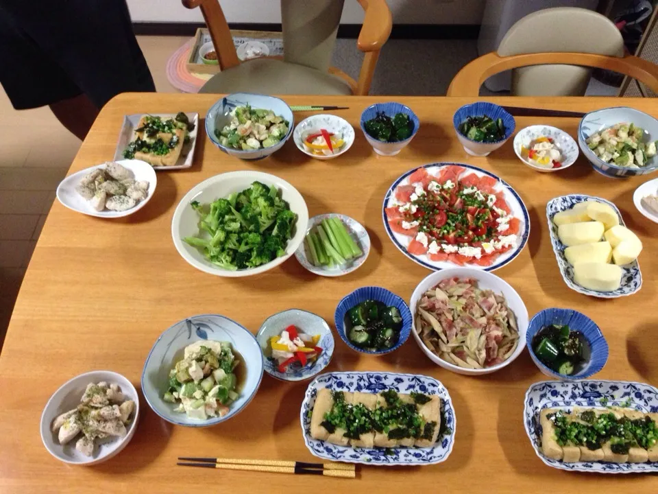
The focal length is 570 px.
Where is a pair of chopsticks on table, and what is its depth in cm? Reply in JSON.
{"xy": [272, 466], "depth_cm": 72.6}
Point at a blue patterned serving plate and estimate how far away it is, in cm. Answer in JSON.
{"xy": [379, 387], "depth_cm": 76.2}
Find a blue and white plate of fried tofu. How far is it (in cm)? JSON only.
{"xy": [378, 418], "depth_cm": 73.2}
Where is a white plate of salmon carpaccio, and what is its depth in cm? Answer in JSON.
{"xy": [455, 217], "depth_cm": 93.6}
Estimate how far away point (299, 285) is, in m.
0.883
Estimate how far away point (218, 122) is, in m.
1.063
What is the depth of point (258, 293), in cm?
87.6
